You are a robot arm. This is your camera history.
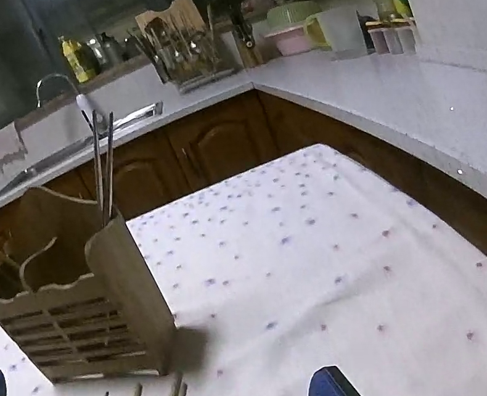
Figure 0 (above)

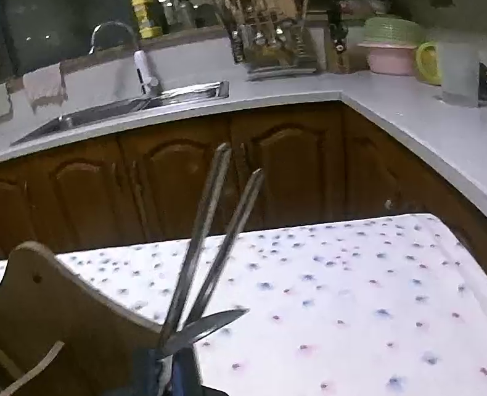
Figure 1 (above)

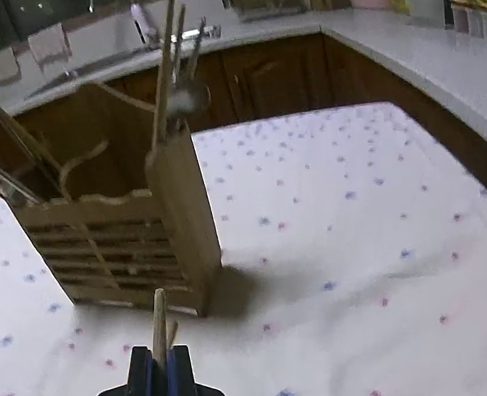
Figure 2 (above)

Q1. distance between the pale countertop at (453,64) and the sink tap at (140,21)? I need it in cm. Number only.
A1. 133.5

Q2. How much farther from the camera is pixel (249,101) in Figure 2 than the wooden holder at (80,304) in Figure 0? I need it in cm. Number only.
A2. 104.9

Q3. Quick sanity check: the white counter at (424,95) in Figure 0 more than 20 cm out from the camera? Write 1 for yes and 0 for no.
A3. 1

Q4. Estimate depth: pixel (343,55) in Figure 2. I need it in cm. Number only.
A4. 103.4

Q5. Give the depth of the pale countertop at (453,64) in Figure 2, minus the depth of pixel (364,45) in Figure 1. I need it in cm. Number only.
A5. -78.3

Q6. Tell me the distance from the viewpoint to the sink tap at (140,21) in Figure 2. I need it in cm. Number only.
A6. 151.3

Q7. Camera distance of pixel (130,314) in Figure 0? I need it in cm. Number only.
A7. 27.7

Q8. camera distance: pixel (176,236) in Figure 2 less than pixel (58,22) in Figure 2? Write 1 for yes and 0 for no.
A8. 1

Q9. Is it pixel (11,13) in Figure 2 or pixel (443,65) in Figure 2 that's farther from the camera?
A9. pixel (11,13) in Figure 2

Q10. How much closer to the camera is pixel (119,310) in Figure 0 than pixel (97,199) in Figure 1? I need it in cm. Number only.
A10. 96.8

